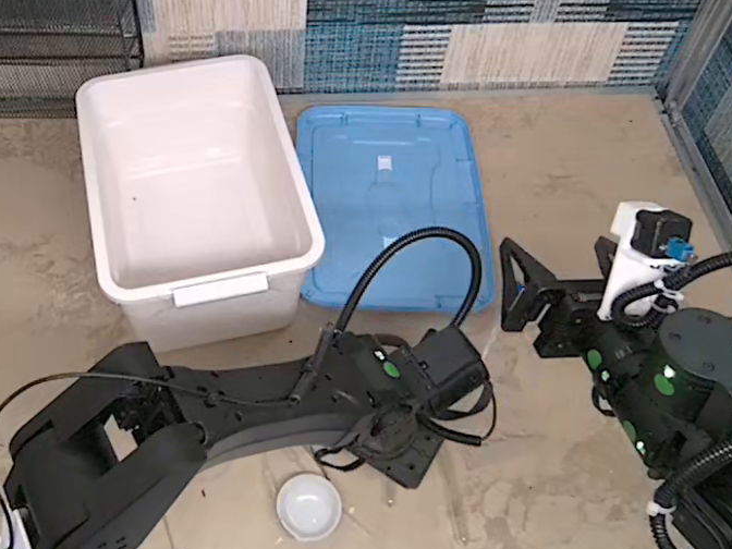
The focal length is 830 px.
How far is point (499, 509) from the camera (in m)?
0.857
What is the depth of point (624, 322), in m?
0.624
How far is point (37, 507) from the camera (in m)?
0.504
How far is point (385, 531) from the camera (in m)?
0.836
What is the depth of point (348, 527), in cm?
83.9
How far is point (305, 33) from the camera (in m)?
1.202
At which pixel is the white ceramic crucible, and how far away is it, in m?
(308, 505), 0.844 m
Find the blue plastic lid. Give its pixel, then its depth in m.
(366, 178), 1.139 m
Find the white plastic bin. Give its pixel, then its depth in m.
(205, 231), 1.070 m
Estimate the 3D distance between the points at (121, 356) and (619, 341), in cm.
37.8
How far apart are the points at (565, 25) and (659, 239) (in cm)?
68.2
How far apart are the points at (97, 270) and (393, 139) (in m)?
0.520
